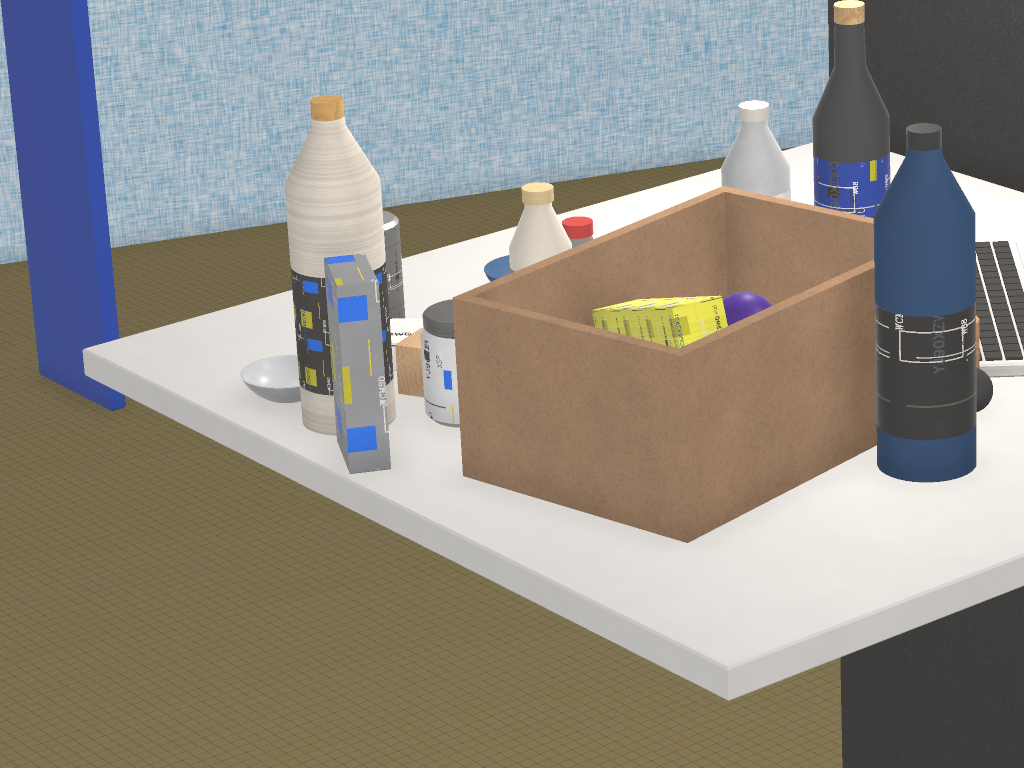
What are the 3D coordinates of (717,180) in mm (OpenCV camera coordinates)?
(229, -227, 3956)

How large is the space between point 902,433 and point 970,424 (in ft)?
0.203

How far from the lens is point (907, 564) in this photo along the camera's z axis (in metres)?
2.953

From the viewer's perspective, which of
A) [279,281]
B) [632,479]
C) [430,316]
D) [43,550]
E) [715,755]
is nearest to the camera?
[632,479]

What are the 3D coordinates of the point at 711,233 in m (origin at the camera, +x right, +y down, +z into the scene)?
(0.189, -0.143, 3.363)

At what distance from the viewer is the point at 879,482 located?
312.1cm

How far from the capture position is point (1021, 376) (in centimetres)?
334.4

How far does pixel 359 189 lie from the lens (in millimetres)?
3215

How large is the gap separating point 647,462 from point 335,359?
1.133ft

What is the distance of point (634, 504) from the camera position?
9.995 feet

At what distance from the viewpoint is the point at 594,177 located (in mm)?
7020

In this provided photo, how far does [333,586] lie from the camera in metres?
5.227

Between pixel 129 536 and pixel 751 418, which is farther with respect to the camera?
pixel 129 536

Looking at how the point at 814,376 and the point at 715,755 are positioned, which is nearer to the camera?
the point at 814,376

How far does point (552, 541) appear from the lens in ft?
9.958

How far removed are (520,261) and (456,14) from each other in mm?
3535

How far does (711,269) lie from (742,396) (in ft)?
1.186
